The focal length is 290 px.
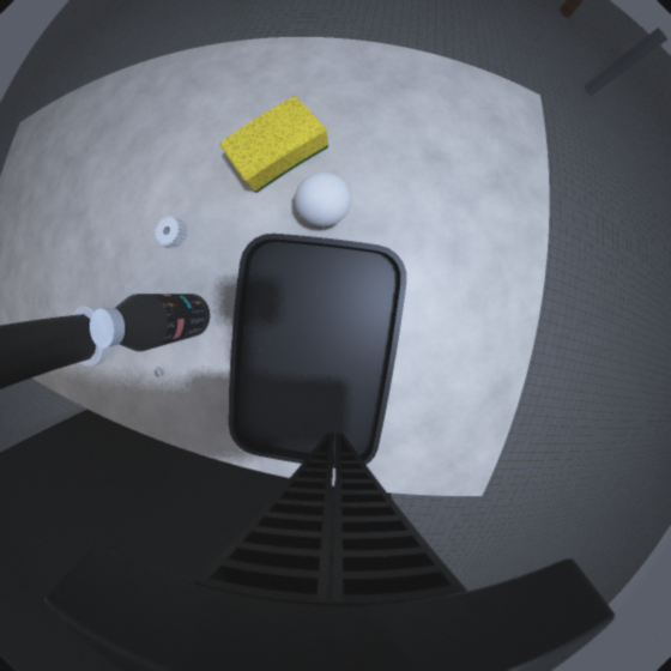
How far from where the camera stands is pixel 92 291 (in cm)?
31.6

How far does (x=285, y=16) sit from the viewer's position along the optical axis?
0.810 m

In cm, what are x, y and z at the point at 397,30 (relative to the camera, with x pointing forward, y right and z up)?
(81.1, 29.9, 147.5)

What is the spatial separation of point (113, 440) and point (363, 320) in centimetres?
97.7

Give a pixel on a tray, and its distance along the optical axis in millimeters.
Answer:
(313, 344), 311 millimeters

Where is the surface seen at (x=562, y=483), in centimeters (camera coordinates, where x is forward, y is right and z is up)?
(106.9, 122.1, -79.6)

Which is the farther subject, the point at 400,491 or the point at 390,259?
the point at 400,491

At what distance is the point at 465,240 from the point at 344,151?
0.171 meters

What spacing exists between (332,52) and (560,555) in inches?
104.01

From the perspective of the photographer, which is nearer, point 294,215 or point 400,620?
point 400,620

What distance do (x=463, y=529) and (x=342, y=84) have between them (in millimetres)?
1654

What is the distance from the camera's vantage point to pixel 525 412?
1025 millimetres

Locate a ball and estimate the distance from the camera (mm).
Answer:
[322, 199], 241 mm

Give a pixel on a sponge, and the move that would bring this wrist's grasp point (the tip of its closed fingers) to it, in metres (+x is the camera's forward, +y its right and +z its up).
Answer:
(276,143), offset (0.079, -0.060, 0.262)

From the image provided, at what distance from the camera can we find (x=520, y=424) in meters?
1.032

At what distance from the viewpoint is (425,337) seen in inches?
12.14

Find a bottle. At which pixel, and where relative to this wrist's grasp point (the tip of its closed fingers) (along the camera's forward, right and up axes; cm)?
(150,321), offset (3.6, -15.2, 7.6)

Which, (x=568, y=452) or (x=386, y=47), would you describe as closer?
(x=386, y=47)

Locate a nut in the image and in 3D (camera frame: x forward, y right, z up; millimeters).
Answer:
[156, 373], at (323, -232, -49)

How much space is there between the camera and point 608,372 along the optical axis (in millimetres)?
985

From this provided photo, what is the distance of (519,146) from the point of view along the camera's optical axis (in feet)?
0.888

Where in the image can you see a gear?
[175,234]

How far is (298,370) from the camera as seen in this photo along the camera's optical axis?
315 millimetres
